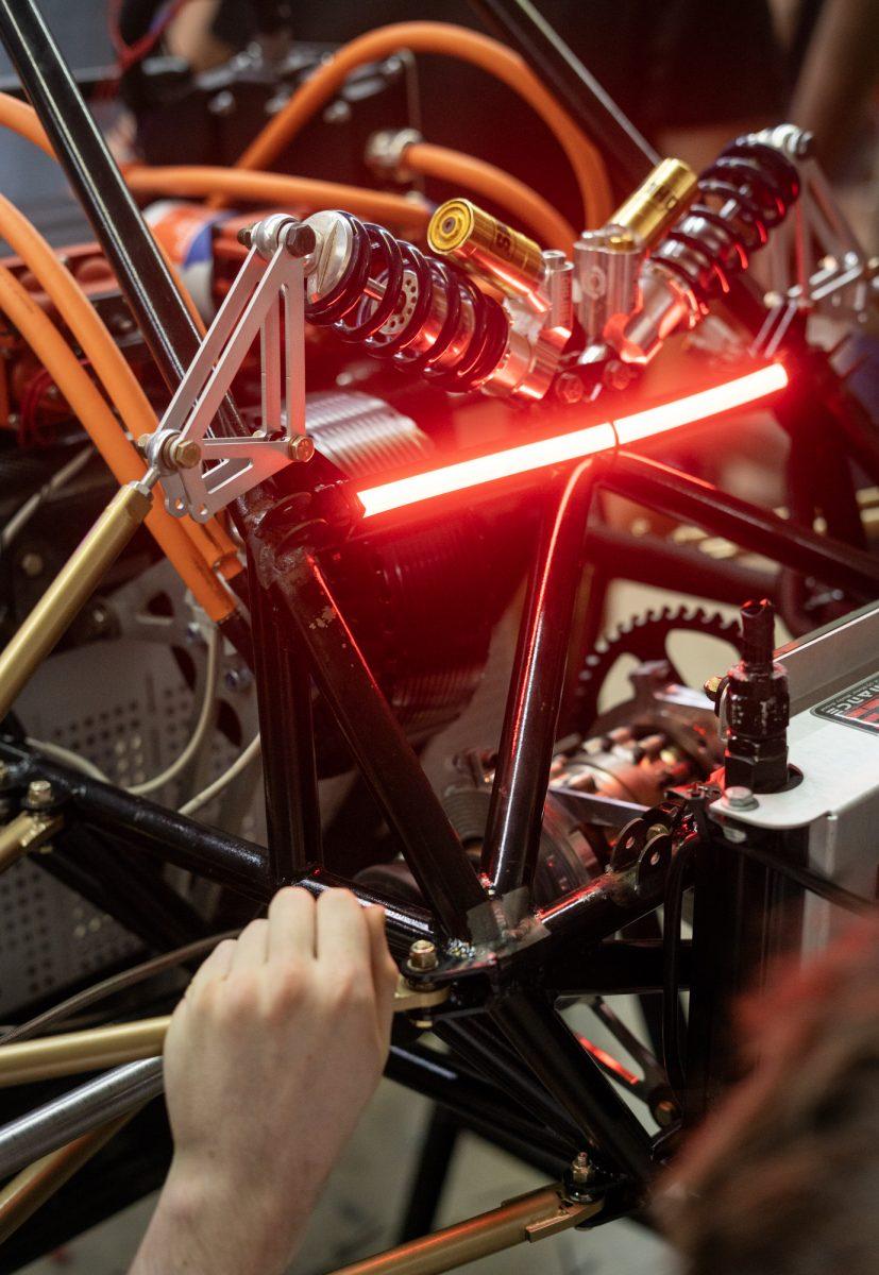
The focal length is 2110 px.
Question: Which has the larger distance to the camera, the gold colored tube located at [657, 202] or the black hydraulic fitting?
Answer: Looking at the gold colored tube located at [657, 202] and the black hydraulic fitting, the one further back is the gold colored tube.

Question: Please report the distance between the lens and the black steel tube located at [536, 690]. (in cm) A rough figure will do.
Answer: The estimated depth of the black steel tube located at [536, 690] from the camera is 125 centimeters.

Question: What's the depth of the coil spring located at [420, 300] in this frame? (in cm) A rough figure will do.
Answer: From where the picture was taken, the coil spring located at [420, 300] is about 122 centimeters away.

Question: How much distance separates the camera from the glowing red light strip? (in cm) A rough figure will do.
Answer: The glowing red light strip has a depth from the camera of 131 centimeters.

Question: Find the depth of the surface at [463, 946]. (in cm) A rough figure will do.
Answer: The estimated depth of the surface at [463, 946] from the camera is 113 centimeters.

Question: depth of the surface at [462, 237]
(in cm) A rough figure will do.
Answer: The camera sees the surface at [462, 237] at a depth of 126 centimeters.

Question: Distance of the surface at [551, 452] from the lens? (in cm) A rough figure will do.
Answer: The estimated depth of the surface at [551, 452] from the camera is 129 centimeters.

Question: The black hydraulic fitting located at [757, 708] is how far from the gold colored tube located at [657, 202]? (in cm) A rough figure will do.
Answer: The gold colored tube located at [657, 202] and the black hydraulic fitting located at [757, 708] are 44 centimeters apart.

